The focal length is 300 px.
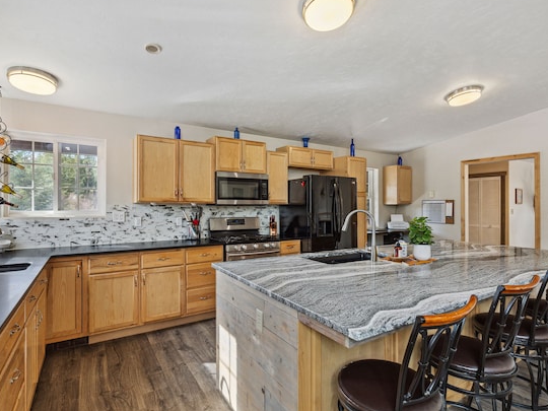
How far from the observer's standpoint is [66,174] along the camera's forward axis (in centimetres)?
324

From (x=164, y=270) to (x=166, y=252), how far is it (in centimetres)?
19

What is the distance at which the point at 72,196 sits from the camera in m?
3.26

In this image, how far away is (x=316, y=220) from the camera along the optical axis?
4192 millimetres

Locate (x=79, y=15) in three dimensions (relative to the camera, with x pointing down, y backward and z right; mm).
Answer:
(-1191, -1844, -1220)

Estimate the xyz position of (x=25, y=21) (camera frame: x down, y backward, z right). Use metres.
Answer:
(-1.16, -1.85, -1.57)

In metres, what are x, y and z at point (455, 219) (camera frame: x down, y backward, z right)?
(0.24, -5.21, 3.12)

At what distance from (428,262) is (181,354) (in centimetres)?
223

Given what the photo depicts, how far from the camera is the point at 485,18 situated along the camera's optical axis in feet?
7.42

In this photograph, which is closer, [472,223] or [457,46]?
[457,46]

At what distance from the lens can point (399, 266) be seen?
83.1 inches

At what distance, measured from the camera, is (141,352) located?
273 centimetres

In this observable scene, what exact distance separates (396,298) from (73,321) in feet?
9.21

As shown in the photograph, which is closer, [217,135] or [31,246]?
[31,246]

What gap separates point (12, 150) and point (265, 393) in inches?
130

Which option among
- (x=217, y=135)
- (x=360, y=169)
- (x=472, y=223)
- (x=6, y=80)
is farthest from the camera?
(x=472, y=223)

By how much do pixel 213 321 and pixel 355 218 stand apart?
2.67 meters

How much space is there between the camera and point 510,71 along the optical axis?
3110mm

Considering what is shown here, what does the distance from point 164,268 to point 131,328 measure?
68 cm

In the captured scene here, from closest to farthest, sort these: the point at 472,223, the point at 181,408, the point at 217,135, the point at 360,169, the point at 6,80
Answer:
1. the point at 181,408
2. the point at 6,80
3. the point at 217,135
4. the point at 360,169
5. the point at 472,223

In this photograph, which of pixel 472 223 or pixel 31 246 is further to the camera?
pixel 472 223

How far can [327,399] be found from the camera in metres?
1.34

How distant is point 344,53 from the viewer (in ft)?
8.21
